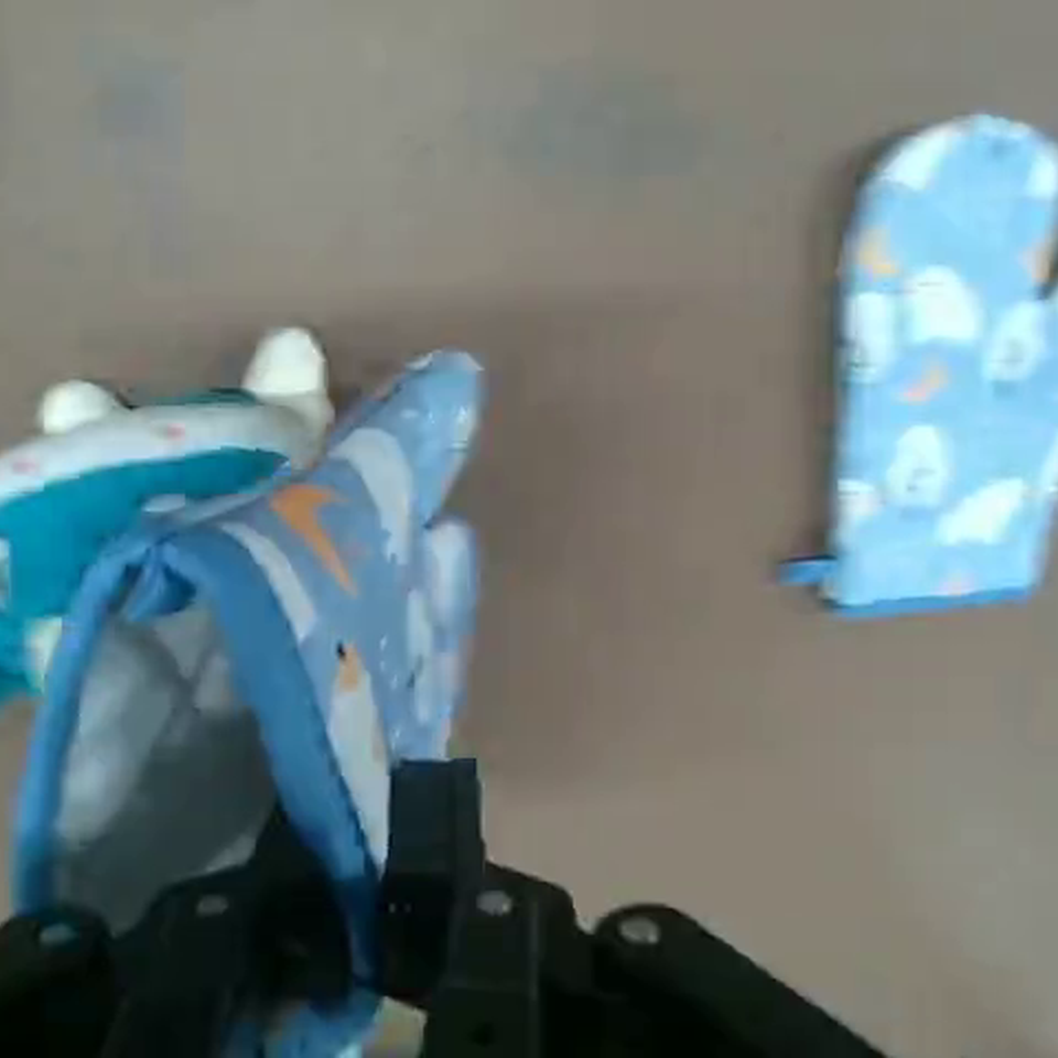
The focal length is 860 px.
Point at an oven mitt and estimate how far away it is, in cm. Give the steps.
Position in the image: (977, 362)
Endpoints: (928, 608), (1019, 123)
Size in pixels = √((1019 − 928)² + (608 − 123)²) = 493 px
Real size ≈ 25.7 cm
Distance = focal length × real size ÷ size in pixels = 860 × 25.7 ÷ 493 = 44.8 cm
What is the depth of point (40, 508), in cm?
27.0
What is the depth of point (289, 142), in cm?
38.6
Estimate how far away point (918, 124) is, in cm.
41.4
